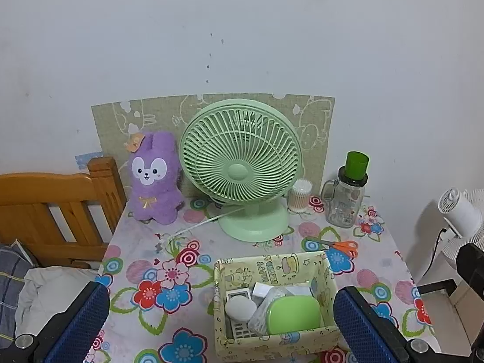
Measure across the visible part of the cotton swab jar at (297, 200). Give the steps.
Physical span ≈ 9.2 cm
Endpoints: (294, 213), (303, 179)
Span in the image = sqrt((303 - 294)^2 + (213 - 179)^2) = 35 px
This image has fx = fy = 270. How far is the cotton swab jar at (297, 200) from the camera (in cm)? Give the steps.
Depth = focal length * physical span / span in the image = 270 * 9.2 / 35 = 71.0 cm
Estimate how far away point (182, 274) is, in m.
0.550
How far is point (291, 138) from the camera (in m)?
0.419
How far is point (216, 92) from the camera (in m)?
0.581
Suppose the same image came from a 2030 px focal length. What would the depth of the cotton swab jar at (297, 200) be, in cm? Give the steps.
Depth = focal length * physical span / span in the image = 2030 * 9.2 / 35 = 533.6 cm
